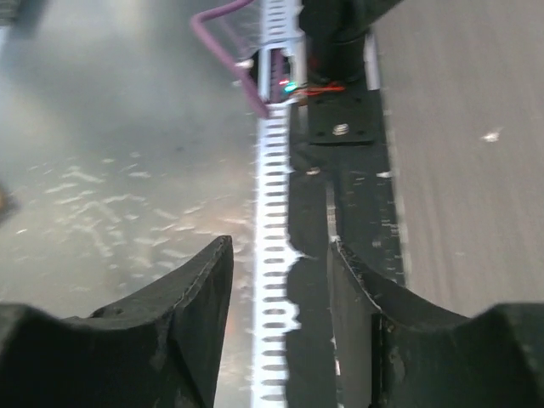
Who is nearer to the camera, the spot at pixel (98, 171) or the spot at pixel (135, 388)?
The spot at pixel (135, 388) is closest.
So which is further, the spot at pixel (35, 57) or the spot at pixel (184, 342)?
That would be the spot at pixel (35, 57).
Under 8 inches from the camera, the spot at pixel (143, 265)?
no
